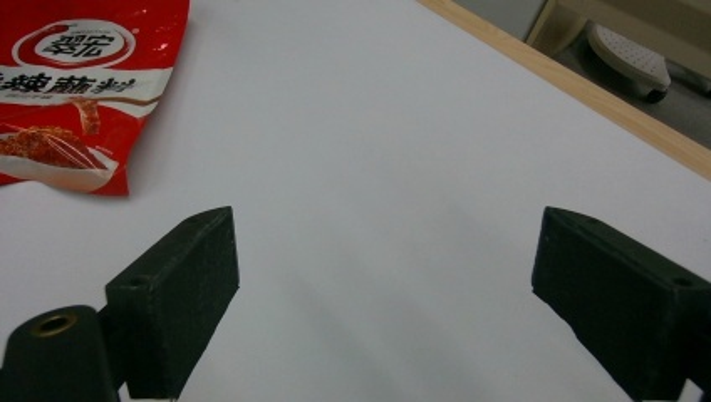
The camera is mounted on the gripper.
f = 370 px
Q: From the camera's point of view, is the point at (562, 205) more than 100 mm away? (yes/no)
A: Yes
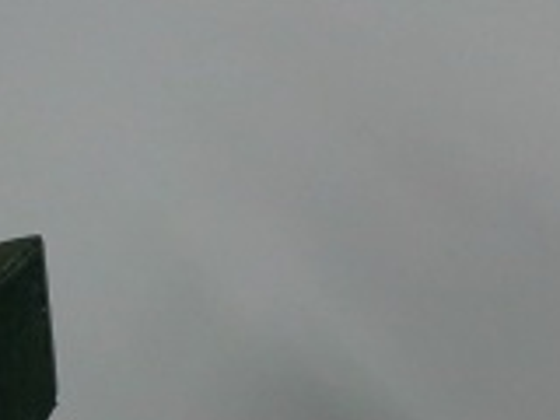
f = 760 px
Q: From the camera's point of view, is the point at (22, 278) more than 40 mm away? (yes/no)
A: Yes
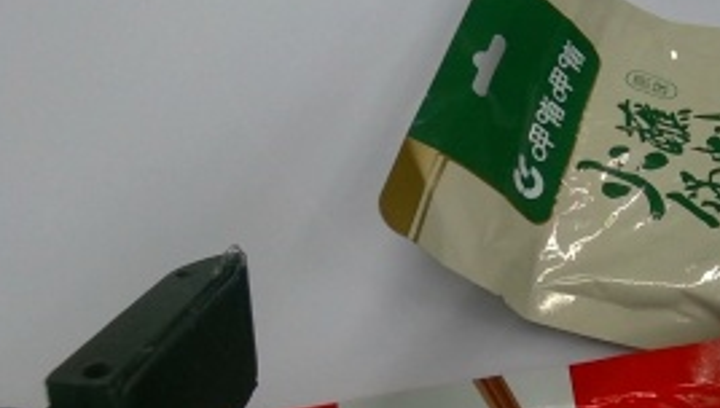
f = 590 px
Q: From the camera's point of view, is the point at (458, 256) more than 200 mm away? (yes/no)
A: No
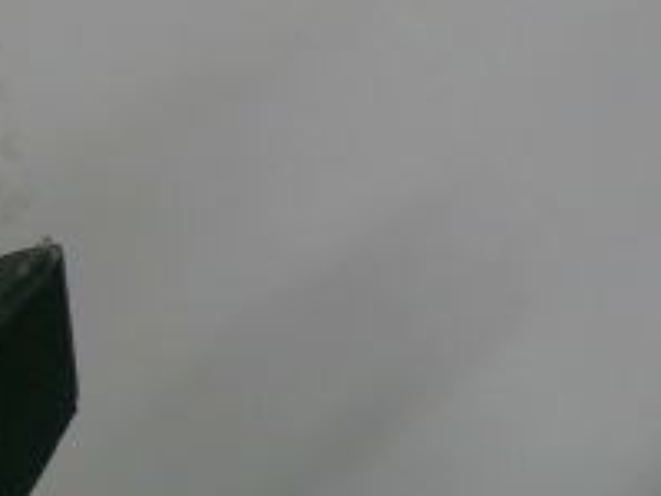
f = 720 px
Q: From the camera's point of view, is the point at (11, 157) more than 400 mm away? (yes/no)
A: No
